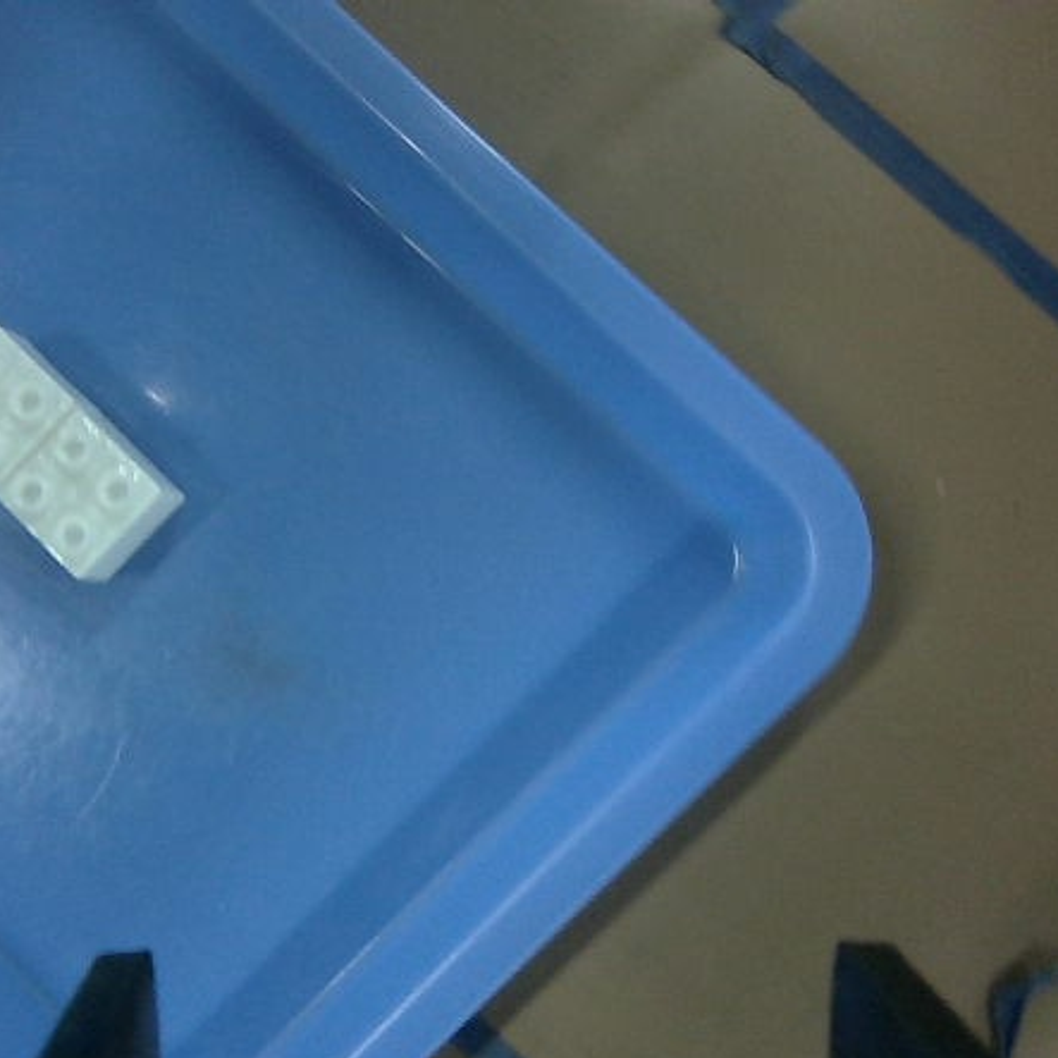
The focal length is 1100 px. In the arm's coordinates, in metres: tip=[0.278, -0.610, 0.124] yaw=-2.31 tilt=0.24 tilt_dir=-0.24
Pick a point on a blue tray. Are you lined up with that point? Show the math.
Blue tray: pixel (505, 562)
Going straight down, the gripper lands at: (510, 870)
Offset right in the image ≈ 0.001 m
Offset up in the image ≈ 0.075 m
Image right, in the arm's axes = (cos(yaw), sin(yaw)) = (cos(-2.31), sin(-2.31)) = (-0.674, -0.739)
Image up, in the arm's axes = (-sin(yaw), cos(yaw)) = (0.739, -0.674)
Move = offset right * image right + offset up * image up = 0.001 * (-0.674, -0.739) + 0.075 * (0.739, -0.674) = (0.055, -0.051) m
New position = tip + move = (0.278, -0.610) + (0.055, -0.051) = (0.333, -0.661) m
Length of the move = sqrt(0.055^2 + (-0.051)^2) = 0.075 m
Lined up (within 0.02 m)? 0.075 >= 0.02, so no
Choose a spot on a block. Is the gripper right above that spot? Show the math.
Block: pixel (63, 471)
Going straight down, the gripper lands at: (510, 870)
Offset right in the image ≈ -0.109 m
Offset up in the image ≈ 0.099 m
Image right, in the arm's axes = (cos(yaw), sin(yaw)) = (cos(-2.31), sin(-2.31)) = (-0.674, -0.739)
Image up, in the arm's axes = (-sin(yaw), cos(yaw)) = (0.739, -0.674)
Move = offset right * image right + offset up * image up = -0.109 * (-0.674, -0.739) + 0.099 * (0.739, -0.674) = (0.147, 0.014) m
New position = tip + move = (0.278, -0.610) + (0.147, 0.014) = (0.425, -0.596) m
Length of the move = sqrt(0.147^2 + 0.014^2) = 0.148 m
Lined up (within 0.02 m)? 0.148 >= 0.02, so no
